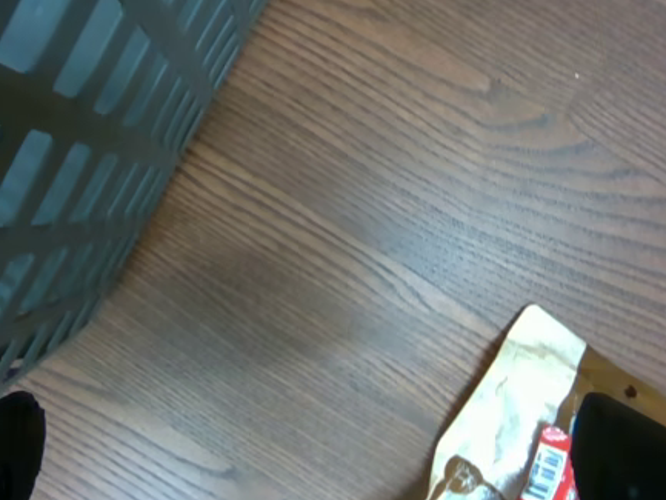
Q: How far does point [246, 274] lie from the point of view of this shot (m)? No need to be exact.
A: 0.30 meters.
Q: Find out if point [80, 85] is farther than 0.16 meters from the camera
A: No.
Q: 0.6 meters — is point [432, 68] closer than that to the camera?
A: Yes.
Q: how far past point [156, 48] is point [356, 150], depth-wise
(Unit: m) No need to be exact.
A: 0.14 meters.
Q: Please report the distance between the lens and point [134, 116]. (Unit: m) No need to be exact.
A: 0.17 meters.
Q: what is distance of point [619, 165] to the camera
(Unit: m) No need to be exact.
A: 0.31 meters.
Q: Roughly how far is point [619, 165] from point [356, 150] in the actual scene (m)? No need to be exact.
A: 0.16 meters.
